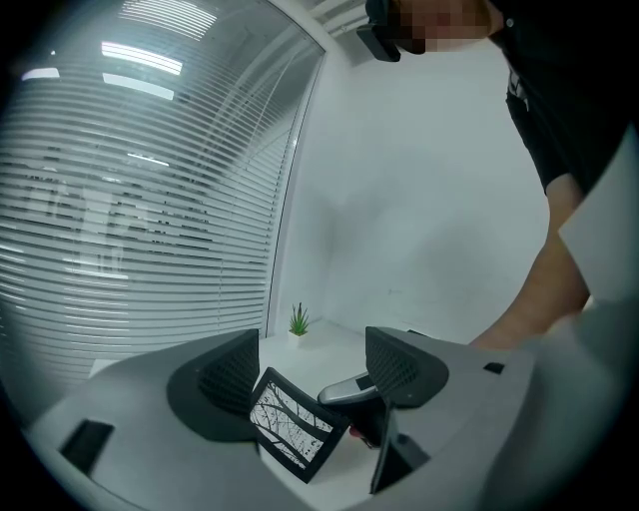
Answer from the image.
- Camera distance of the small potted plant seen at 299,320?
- about 0.466 m
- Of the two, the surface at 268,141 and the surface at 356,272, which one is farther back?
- the surface at 356,272
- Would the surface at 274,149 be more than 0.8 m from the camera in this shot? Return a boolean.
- false
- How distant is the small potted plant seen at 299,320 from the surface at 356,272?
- about 0.312 m
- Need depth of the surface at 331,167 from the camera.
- about 0.668 m
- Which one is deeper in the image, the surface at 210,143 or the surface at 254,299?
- the surface at 254,299
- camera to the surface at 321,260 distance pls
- about 0.675 m
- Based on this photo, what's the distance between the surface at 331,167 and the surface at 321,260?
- about 0.458 m
